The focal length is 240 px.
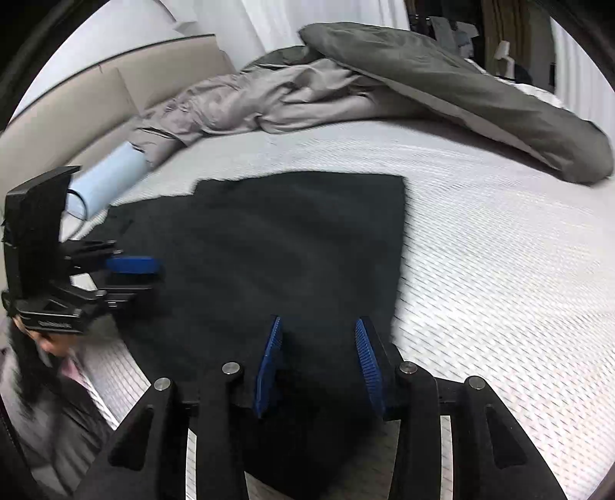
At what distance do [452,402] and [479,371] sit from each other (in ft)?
0.236

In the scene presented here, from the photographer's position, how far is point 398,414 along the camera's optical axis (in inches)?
2.51

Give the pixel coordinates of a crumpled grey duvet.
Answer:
[346, 85]

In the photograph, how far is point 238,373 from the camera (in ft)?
0.248

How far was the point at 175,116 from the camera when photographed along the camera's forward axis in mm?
632

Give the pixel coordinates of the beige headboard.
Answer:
(77, 108)

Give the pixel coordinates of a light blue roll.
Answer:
(108, 181)

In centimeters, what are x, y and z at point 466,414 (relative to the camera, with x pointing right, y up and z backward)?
(5.0, -5.0, -5.4)

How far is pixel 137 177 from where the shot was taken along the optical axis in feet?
1.999

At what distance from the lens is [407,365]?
0.257 feet

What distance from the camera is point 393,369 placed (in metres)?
0.080

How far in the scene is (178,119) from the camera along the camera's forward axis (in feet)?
2.082

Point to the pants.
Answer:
[292, 246]

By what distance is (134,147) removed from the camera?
0.594 metres

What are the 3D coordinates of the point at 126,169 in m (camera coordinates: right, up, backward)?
(-0.636, 0.315, -0.568)
